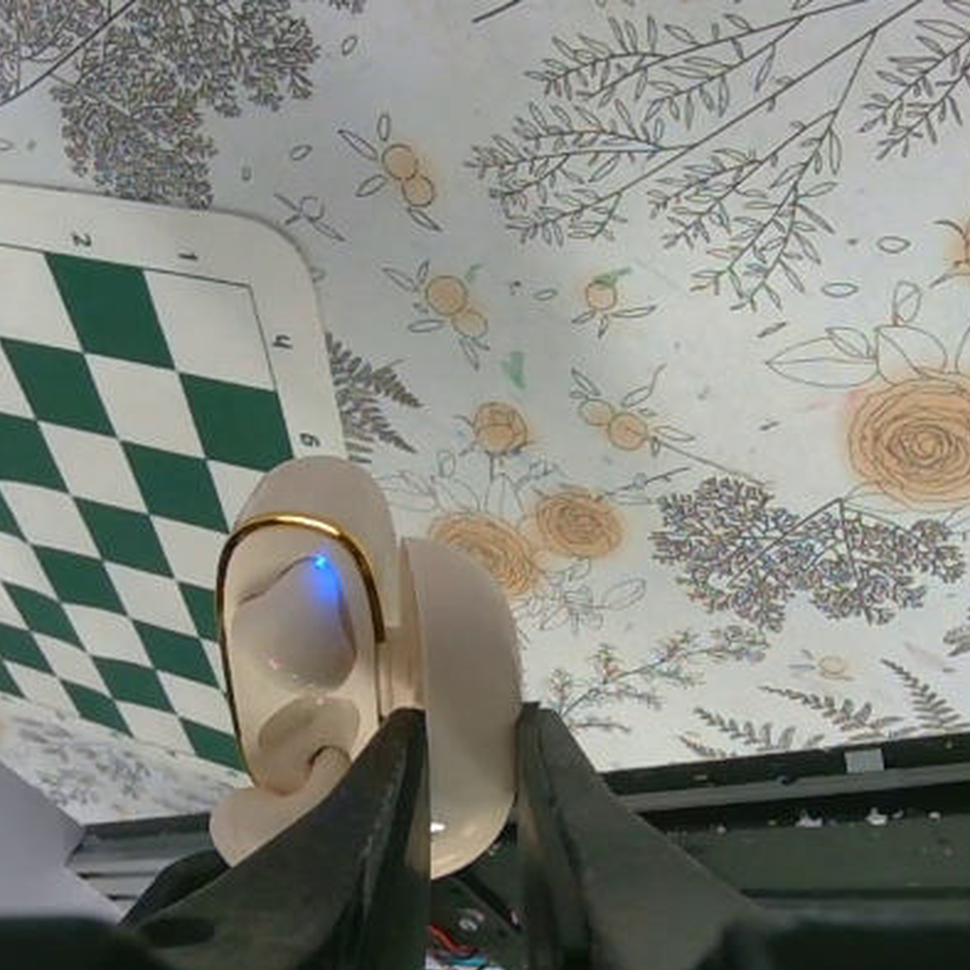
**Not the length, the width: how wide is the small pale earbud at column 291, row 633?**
17 millimetres

